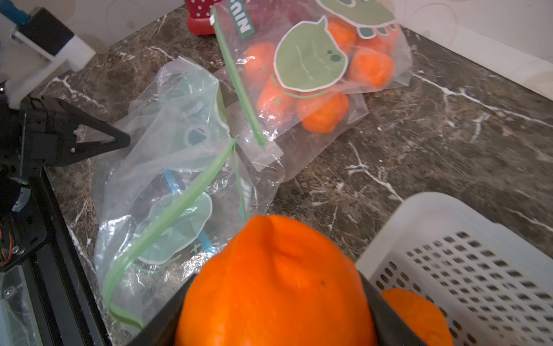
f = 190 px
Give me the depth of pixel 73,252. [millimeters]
278
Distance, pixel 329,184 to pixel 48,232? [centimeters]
42.2
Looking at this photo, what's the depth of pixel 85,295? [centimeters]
25.5
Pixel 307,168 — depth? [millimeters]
303
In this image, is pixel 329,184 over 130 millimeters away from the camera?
Yes.
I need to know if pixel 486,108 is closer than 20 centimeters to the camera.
No.
